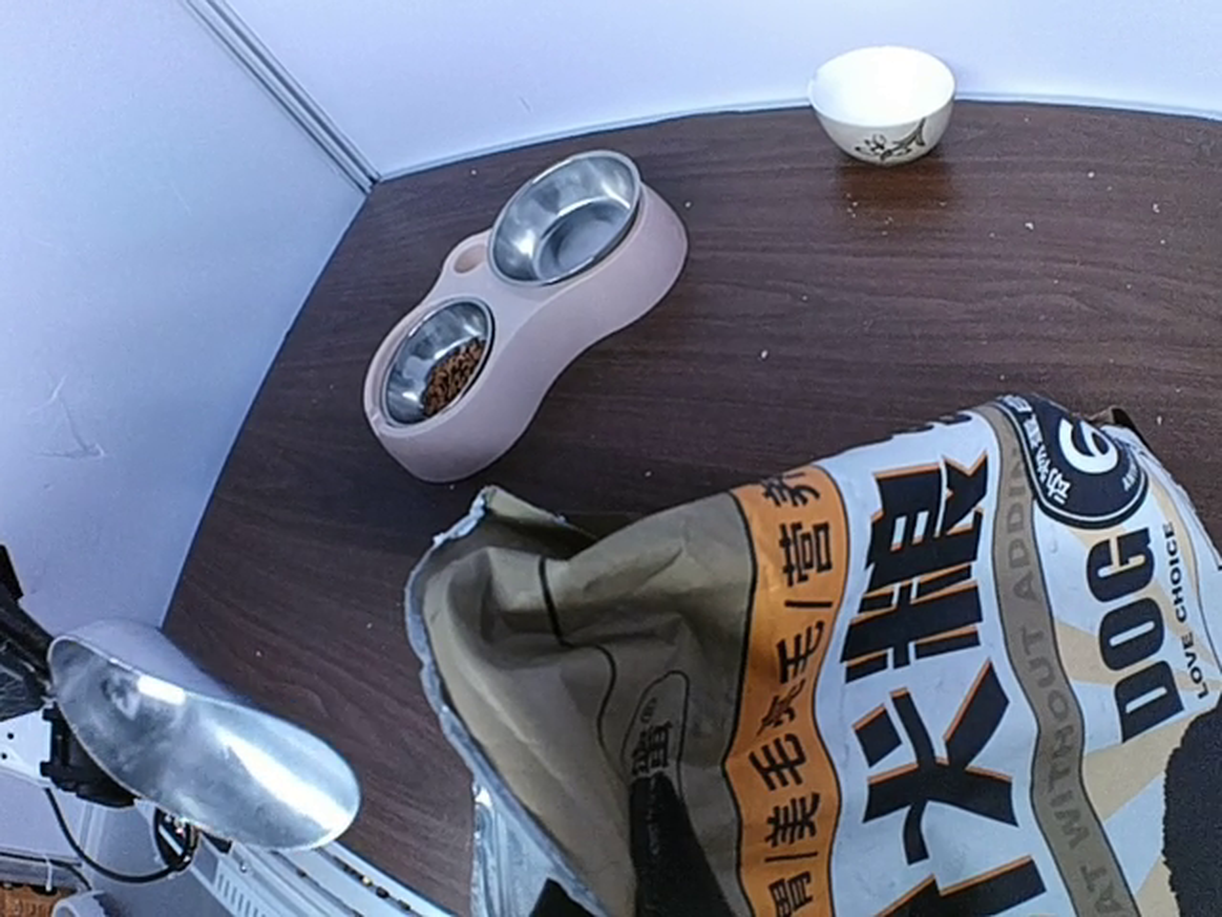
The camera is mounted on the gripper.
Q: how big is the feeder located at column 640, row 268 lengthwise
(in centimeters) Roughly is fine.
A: 28 centimeters.
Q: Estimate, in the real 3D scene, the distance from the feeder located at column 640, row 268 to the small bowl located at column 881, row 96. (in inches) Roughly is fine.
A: 10 inches.
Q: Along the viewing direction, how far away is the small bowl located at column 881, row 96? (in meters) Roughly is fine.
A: 0.45 meters.
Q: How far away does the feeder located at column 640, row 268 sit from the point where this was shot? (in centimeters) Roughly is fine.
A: 47 centimeters.
